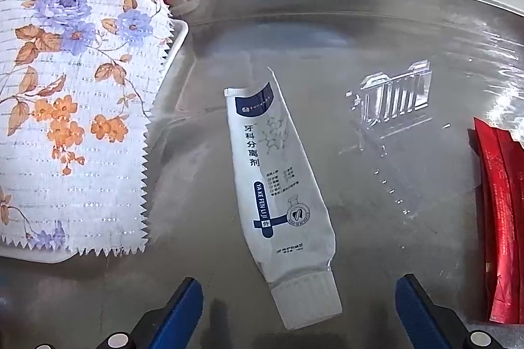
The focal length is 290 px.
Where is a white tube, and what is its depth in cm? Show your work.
Position in the image: (280, 194)
Endpoints: (239, 215), (318, 186)
Size in pixels = √((318 - 239)² + (215 - 186)²) = 84 px
True size ≈ 4.0 cm
Distance from the camera = focal length · true size / size in pixels = 290 · 4.0 / 84 = 13.8 cm
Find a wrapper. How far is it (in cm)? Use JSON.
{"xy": [515, 217], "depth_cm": 13.9}
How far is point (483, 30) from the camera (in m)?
0.28
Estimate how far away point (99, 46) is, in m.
0.12
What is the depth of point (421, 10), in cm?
26.9
